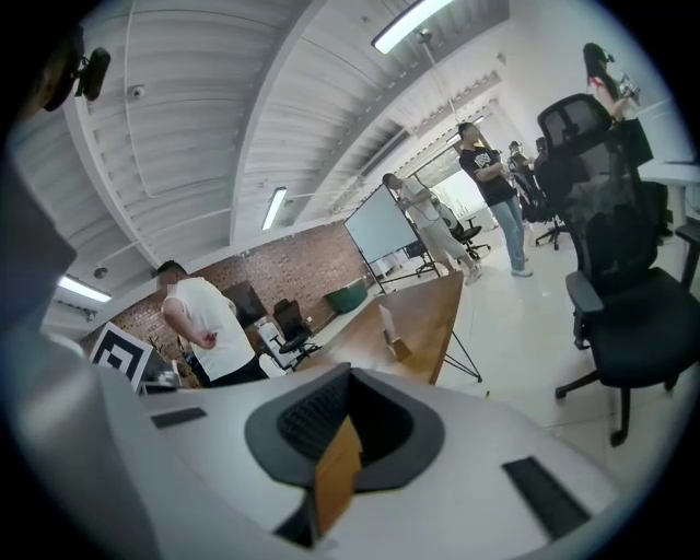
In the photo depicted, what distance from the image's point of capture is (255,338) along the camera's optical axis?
2920mm

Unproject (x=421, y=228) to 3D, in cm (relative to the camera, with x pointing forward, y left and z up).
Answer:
(215.9, -100.7, 71.2)

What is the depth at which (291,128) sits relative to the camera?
66.84 inches

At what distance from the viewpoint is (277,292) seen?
11.677 feet

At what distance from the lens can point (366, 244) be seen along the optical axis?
2434mm

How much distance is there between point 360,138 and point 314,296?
11.533 ft

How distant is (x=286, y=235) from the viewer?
4107mm

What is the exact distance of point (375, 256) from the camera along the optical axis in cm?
243.1

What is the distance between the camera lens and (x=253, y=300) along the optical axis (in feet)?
8.863

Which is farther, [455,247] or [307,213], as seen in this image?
[307,213]

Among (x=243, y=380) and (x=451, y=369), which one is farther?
(x=451, y=369)

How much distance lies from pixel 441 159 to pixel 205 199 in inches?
245.17

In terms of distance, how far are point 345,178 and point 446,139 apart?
328.0 cm

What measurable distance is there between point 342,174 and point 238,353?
416.2 centimetres

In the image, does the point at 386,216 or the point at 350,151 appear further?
the point at 350,151

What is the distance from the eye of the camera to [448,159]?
13.473ft

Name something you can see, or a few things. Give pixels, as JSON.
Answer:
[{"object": "card", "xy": [385, 325]}]

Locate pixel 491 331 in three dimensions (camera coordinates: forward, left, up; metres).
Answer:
(1.109, -1.196, -0.449)
